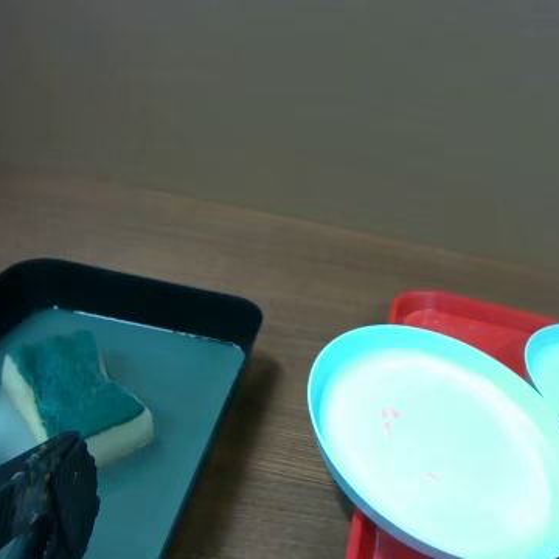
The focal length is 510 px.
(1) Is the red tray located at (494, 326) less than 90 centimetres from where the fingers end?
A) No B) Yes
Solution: B
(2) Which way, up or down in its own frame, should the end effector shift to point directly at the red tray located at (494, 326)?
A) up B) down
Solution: B
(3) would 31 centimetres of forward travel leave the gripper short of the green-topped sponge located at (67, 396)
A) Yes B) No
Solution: B
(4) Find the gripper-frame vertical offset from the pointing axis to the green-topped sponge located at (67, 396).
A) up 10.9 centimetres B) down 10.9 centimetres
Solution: B
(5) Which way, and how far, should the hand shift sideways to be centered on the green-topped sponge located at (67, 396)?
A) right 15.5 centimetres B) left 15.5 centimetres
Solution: B
